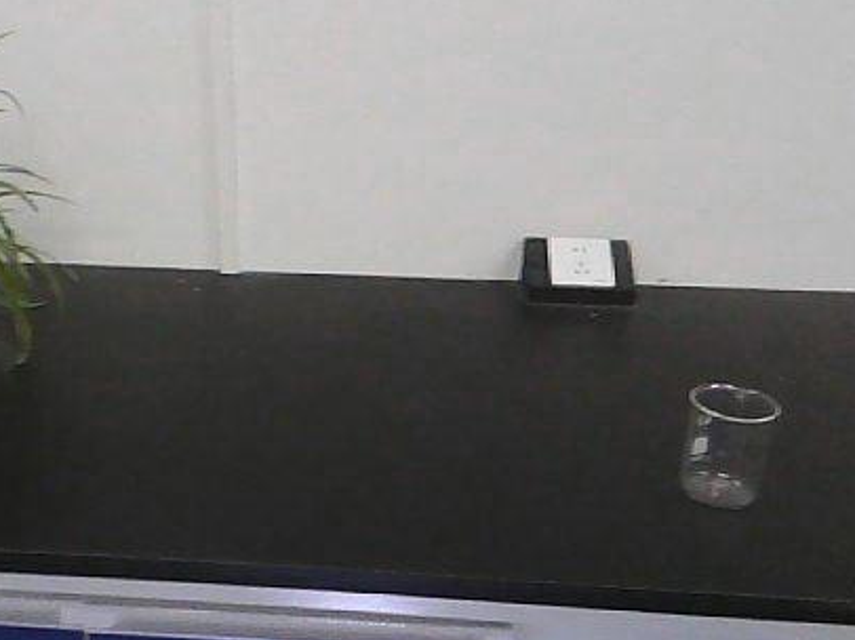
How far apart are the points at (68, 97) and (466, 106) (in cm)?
55.6
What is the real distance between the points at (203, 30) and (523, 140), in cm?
46.1
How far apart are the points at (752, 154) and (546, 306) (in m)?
0.352
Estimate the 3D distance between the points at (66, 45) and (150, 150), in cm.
18.0
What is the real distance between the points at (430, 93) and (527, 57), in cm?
13.5
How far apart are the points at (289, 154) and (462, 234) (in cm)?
27.2
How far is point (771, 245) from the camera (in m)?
1.482
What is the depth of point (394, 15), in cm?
138.0
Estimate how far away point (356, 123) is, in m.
1.433
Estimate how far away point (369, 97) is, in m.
1.419
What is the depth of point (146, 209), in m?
1.513
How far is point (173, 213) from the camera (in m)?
1.512
